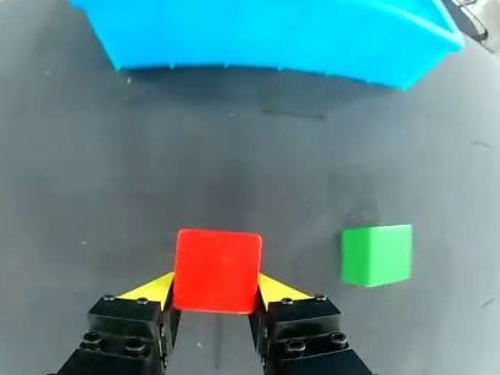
Operator: I'm about to grab the red cube at (217,263). How wide is it?
Robot: Looks like 3.2 centimetres.
Operator: how far is the green cube at (376,255) from the blue plastic box at (265,12) in real life
Robot: Best guess: 13.0 centimetres.
